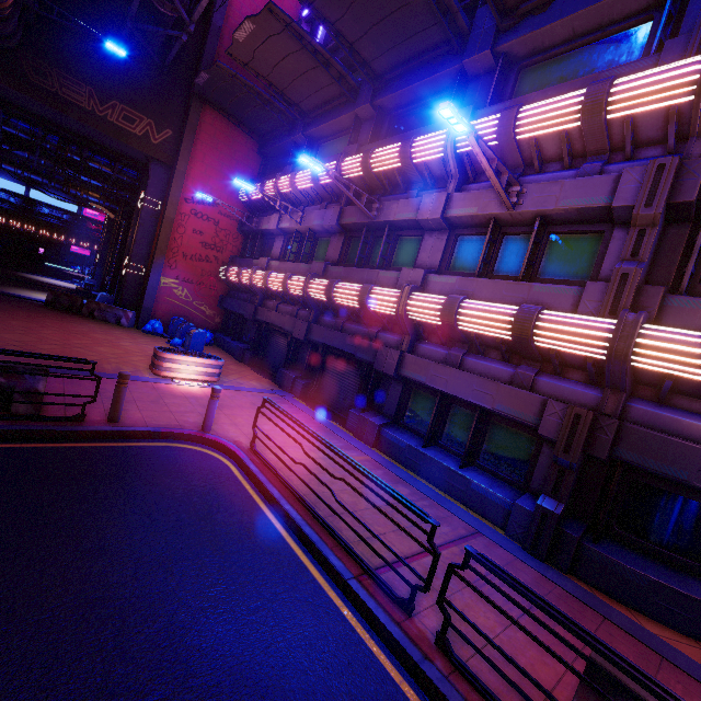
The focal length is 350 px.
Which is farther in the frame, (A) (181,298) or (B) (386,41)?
(A) (181,298)

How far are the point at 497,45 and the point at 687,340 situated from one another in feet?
30.5

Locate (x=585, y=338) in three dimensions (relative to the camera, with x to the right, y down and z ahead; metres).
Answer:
(4.34, -0.21, 6.48)

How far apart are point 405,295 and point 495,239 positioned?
2.72 meters

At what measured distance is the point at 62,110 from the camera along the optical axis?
54.4ft

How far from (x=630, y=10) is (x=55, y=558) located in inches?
559

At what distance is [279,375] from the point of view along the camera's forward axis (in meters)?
15.1

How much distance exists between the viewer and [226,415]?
9.65 metres

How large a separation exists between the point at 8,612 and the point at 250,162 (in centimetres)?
2231

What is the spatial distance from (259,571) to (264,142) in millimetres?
22093

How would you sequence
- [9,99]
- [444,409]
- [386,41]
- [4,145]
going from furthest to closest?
[4,145] > [9,99] > [386,41] > [444,409]

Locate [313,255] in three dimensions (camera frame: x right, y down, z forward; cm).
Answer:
(-167, -431, 1595)

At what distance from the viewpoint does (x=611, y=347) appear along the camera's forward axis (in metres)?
6.09

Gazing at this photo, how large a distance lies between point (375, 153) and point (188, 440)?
10599 millimetres

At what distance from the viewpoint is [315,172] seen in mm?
14430

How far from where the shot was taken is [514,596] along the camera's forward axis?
17.7 ft

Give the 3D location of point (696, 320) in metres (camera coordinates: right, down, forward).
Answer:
(5.78, -0.50, 5.87)

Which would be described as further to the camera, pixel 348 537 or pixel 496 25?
pixel 496 25

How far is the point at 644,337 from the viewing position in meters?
5.84

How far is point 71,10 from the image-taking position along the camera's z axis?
53.6 ft

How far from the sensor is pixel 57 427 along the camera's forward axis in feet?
21.3

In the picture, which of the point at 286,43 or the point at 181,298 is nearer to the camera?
the point at 286,43

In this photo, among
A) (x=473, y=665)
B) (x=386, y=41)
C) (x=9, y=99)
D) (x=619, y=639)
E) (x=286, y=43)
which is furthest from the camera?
(x=9, y=99)
